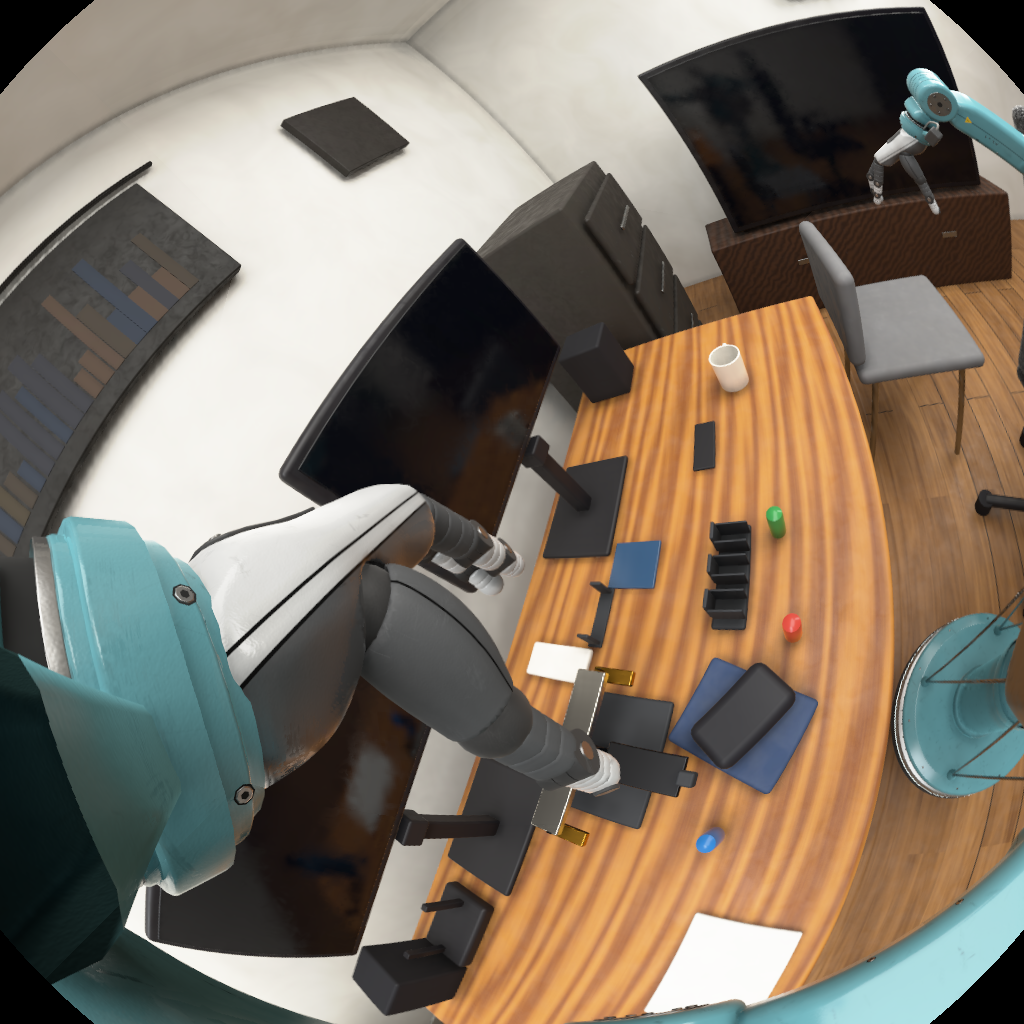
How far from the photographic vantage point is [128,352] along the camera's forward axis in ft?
1.682

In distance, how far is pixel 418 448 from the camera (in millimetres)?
573

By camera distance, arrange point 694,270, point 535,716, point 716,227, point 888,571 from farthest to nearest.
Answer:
point 694,270, point 716,227, point 888,571, point 535,716

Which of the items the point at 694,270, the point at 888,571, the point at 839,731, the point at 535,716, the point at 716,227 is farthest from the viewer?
the point at 694,270

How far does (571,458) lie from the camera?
41.37 inches

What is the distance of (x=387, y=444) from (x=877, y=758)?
2.696ft

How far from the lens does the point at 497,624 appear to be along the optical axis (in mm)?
1279

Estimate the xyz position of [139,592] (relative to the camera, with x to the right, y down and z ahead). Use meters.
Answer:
(-0.047, 0.010, 0.034)

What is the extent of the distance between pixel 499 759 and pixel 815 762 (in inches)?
22.30

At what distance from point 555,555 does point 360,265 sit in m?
1.037

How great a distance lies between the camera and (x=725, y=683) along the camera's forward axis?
499 millimetres

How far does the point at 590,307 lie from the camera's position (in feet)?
3.609

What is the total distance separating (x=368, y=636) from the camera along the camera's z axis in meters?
0.077

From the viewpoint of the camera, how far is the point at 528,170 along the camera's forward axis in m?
1.798

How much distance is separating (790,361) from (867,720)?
74.6 cm

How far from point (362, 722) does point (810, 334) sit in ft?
3.853

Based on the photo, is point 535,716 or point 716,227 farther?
point 716,227

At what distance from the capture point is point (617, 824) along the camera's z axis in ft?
1.598

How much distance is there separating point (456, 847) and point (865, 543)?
0.941m

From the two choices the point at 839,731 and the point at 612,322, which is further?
the point at 612,322

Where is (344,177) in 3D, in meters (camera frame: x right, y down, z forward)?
(-0.581, -1.161, 0.949)

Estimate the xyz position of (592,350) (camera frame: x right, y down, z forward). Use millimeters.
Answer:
(204, -408, 937)
